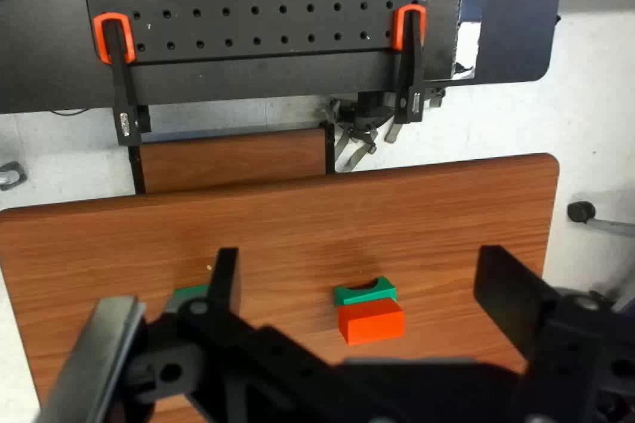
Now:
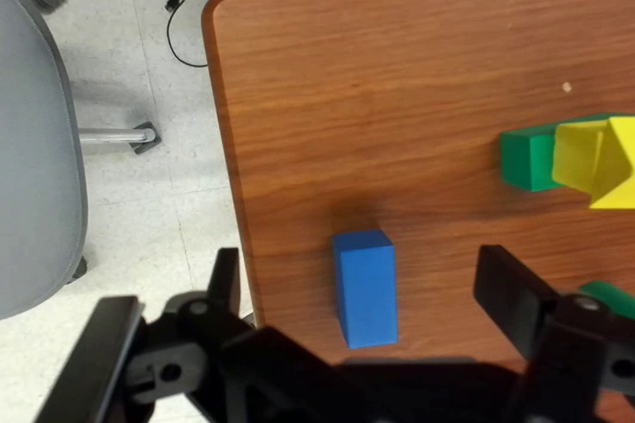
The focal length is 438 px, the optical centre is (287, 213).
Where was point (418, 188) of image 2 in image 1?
hidden
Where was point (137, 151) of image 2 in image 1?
[3, 187]
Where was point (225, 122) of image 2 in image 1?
[8, 284]
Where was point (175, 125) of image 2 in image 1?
[41, 164]
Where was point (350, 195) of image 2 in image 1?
hidden
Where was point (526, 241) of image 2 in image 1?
hidden
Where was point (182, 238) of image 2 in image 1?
hidden
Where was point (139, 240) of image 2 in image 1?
hidden
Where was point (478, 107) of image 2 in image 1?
[166, 274]
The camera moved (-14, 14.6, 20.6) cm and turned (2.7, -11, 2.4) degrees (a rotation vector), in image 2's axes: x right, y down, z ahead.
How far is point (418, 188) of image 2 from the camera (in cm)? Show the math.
Match in image 1: hidden, so can't triangulate
Estimated depth ~ 25.8 cm
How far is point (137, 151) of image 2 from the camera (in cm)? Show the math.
Match in image 1: (3, 187)
Lens distortion: small
Corrected for the turn = (3, 187) rotated by (-2.7, 11, -2.4) degrees = (110, 218)
Parallax in y = 218 - 151 = 67 px
Pixels from centre = 218 - 213 = 5 px
Depth = (focal length * move down - pixels from centre * move ahead) / parallax = (438 * 14.6 - 5 * 20.6) / 67 = (6394.8 - 103) / 67 = 6291.8 / 67 = 93.9 cm
